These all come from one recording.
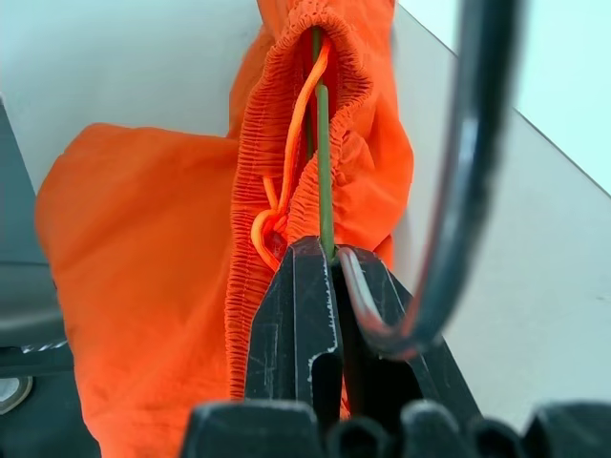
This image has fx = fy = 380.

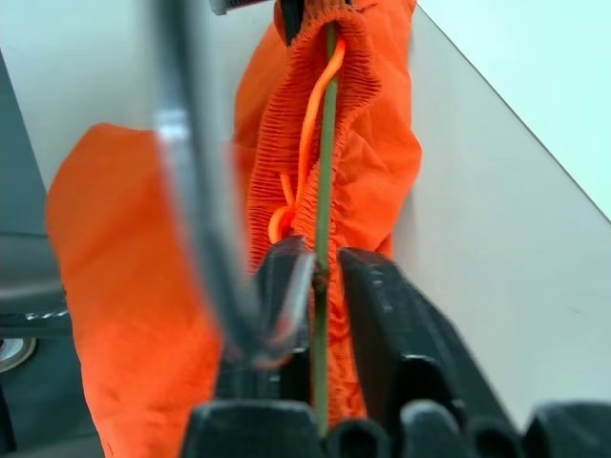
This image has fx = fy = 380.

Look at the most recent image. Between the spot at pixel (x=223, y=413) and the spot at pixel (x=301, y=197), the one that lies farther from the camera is the spot at pixel (x=301, y=197).
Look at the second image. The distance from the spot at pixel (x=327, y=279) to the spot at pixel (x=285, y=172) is 4.4 cm.
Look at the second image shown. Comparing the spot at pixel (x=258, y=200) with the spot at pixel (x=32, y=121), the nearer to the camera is the spot at pixel (x=258, y=200).
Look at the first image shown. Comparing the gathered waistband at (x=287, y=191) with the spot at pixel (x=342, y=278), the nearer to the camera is the spot at pixel (x=342, y=278).
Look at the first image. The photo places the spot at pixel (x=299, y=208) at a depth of 10.9 cm.
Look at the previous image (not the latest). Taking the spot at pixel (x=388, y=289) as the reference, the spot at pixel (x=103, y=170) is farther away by 16.0 cm.
